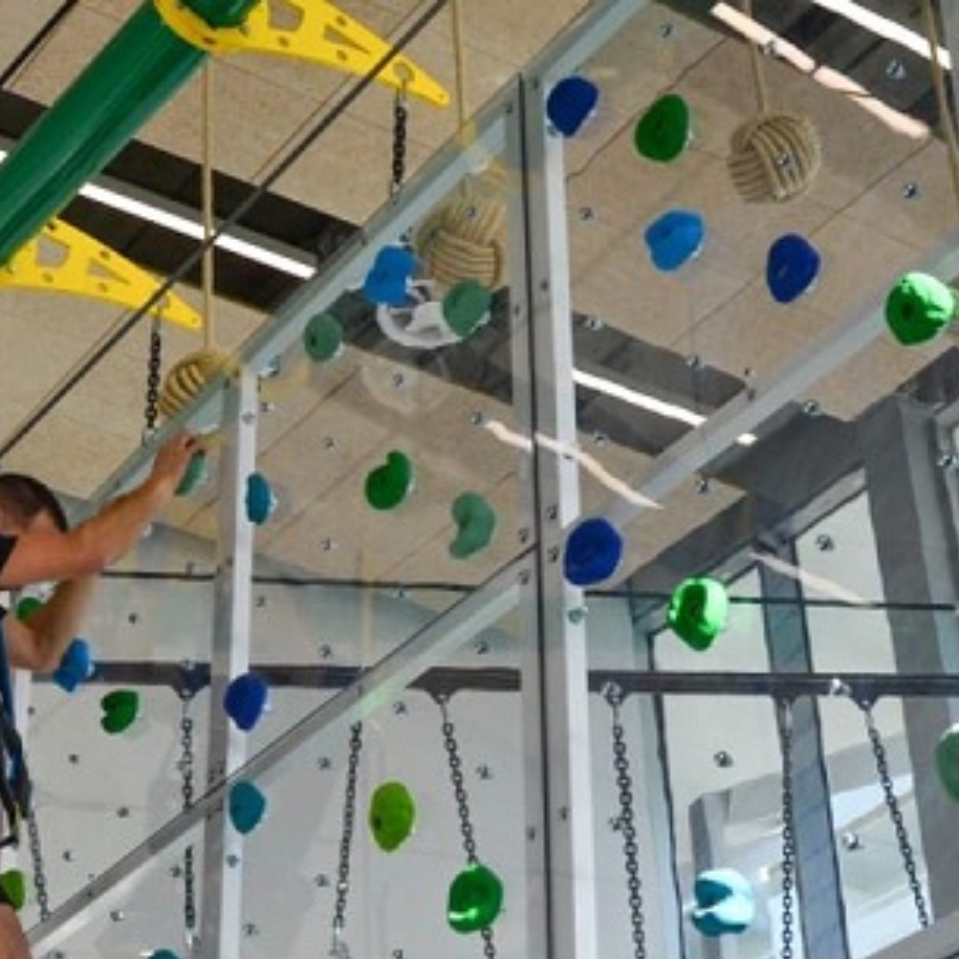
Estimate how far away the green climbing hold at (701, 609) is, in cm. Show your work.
Opposite edges: (697, 576), (697, 652)
Physical size: about 10.2 cm
Size in pixels = 652 - 576 = 76 px
Focal length: about 2770 px
Distance from the camera = focal length * physical size / size in pixels = 2770 * 10.2 / 76 = 371.8 cm
